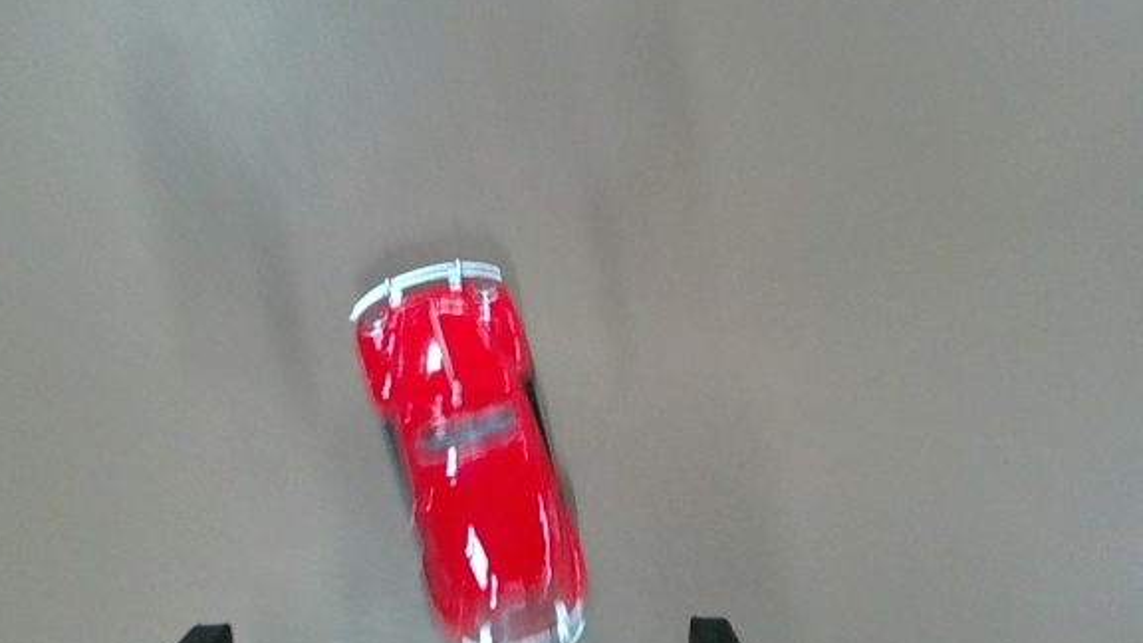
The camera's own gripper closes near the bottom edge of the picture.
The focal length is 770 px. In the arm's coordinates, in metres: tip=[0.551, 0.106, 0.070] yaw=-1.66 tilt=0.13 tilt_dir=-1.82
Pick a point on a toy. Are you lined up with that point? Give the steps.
Toy: pixel (443, 352)
Going straight down, the gripper lands at: (454, 554)
Gap right in the image ≈ -0.002 m
Gap up in the image ≈ 0.056 m
Image right, in the arm's axes = (cos(yaw), sin(yaw)) = (cos(-1.66), sin(-1.66)) = (-0.089, -0.996)
Image up, in the arm's axes = (-sin(yaw), cos(yaw)) = (0.996, -0.089)
Move = gap right × image right + gap up × image up = -0.002 × (-0.089, -0.996) + 0.056 × (0.996, -0.089) = (0.056, -0.003) m
Target = tip + move = (0.551, 0.106) + (0.056, -0.003) = (0.607, 0.103) m
Length of the move = √(0.056² + (-0.003)²) = 0.056 m
Lined up (within 0.02 m)? 0.056 ≥ 0.02, so no
